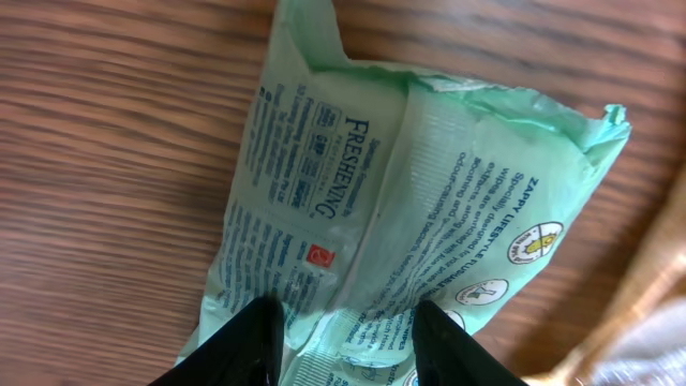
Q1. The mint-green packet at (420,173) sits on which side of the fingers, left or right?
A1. right

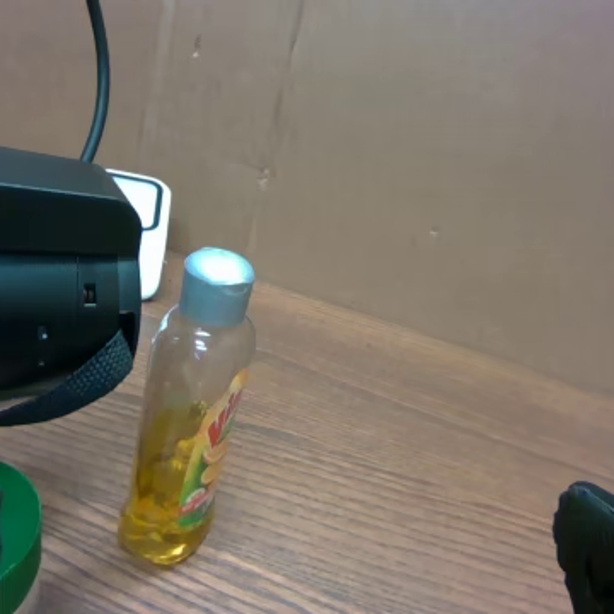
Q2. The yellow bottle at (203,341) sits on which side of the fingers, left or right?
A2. left

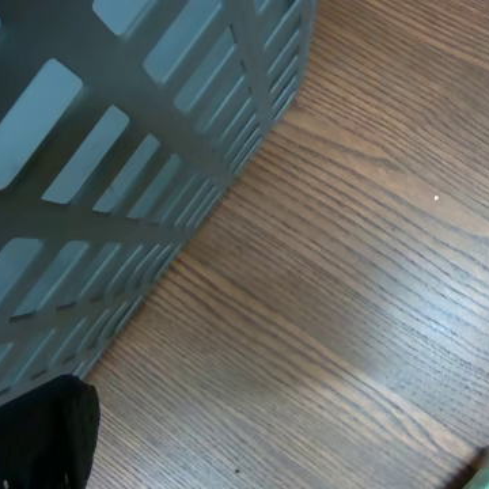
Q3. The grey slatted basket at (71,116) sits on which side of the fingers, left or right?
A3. left

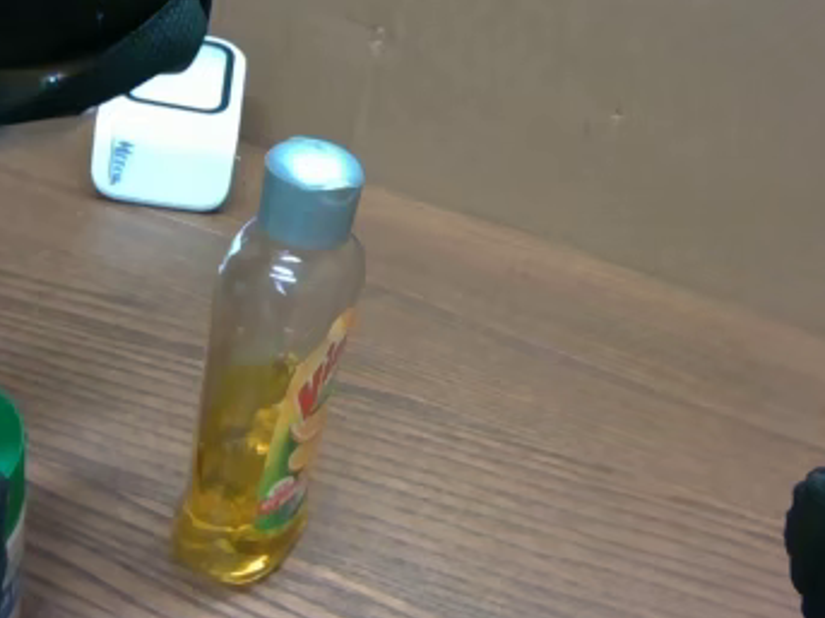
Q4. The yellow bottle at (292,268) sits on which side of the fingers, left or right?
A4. left

